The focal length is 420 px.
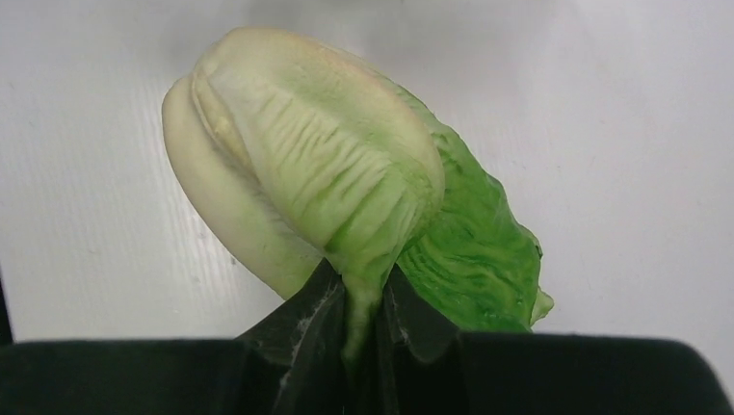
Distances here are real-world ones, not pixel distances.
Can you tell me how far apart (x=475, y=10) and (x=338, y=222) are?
25.6 centimetres

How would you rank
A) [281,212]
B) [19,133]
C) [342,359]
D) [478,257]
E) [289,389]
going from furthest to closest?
1. [19,133]
2. [478,257]
3. [281,212]
4. [342,359]
5. [289,389]

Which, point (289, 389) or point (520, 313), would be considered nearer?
point (289, 389)

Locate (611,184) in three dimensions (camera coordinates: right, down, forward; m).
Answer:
(0.181, -0.017, 0.306)

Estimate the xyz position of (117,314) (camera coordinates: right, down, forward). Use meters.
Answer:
(-0.165, 0.071, 0.272)

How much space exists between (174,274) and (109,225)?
0.179 feet

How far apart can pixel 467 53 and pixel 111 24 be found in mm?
249

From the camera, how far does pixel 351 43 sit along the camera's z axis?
0.30m

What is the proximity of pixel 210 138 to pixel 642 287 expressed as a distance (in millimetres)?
315

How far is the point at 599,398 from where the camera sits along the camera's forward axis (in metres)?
0.03

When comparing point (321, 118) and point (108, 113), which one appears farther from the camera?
point (108, 113)

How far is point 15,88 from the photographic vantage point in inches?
10.91

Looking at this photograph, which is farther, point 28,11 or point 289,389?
point 28,11

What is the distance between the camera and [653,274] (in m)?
0.30

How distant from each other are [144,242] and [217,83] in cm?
18.8

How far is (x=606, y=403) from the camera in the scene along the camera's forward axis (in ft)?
0.10

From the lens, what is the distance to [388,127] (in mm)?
125

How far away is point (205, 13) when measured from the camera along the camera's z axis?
290mm

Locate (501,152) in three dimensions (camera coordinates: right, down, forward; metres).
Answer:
(0.097, -0.040, 0.300)

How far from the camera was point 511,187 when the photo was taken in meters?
0.30

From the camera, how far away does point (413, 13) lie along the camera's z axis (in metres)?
0.30

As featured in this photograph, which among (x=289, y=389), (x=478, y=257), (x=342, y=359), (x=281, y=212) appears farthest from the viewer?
(x=478, y=257)

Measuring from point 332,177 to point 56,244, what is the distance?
9.84 inches
